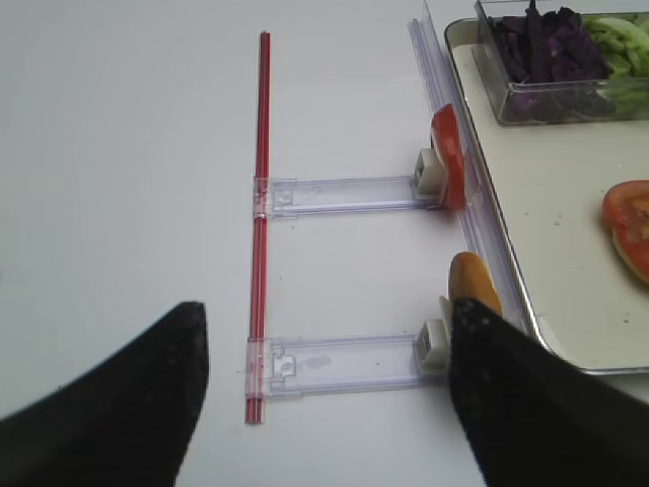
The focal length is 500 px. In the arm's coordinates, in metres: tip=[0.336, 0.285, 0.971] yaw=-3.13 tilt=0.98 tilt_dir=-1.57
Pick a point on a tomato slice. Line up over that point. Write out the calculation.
Tomato slice: pixel (447, 144)
Spot straight below the gripper: (321, 471)
Error right in the picture: about 0.093 m
Error up in the picture: about 0.206 m
Picture right, in the arm's axes = (cos(yaw), sin(yaw)) = (cos(-3.13), sin(-3.13)) = (-1.000, -0.012)
Picture up, in the arm's axes = (-sin(yaw), cos(yaw)) = (0.012, -1.000)
Move = error right * picture right + error up * picture up = 0.093 * (-1.000, -0.012) + 0.206 * (0.012, -1.000) = (-0.091, -0.207) m
Target = tip + move = (0.336, 0.285) + (-0.091, -0.207) = (0.245, 0.078) m
Length of the move = sqrt((-0.091)^2 + (-0.207)^2) = 0.226 m
Lined up to begin with (within 0.02 m)? 0.226 >= 0.02, so no
